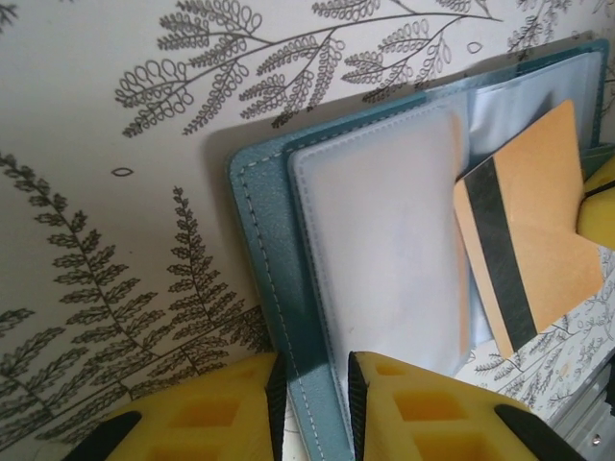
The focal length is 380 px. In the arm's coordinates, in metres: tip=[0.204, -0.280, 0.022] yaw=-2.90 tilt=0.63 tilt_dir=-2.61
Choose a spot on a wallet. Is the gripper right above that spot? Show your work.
Wallet: at (344, 199)
Spot straight below the gripper: (312, 363)
Offset right in the image ≈ 0.009 m
Offset up in the image ≈ 0.042 m
Image right, in the arm's axes = (cos(yaw), sin(yaw)) = (cos(-2.90), sin(-2.90)) = (-0.971, -0.239)
Image up, in the arm's axes = (-sin(yaw), cos(yaw)) = (0.239, -0.971)
Move = offset right × image right + offset up × image up = 0.009 × (-0.971, -0.239) + 0.042 × (0.239, -0.971) = (0.001, -0.043) m
Goal = tip + move = (0.204, -0.280) + (0.001, -0.043) = (0.205, -0.323) m
Distance to move = √(0.001² + (-0.043)²) = 0.043 m
Lined up (within 0.02 m)? 0.043 ≥ 0.02, so no
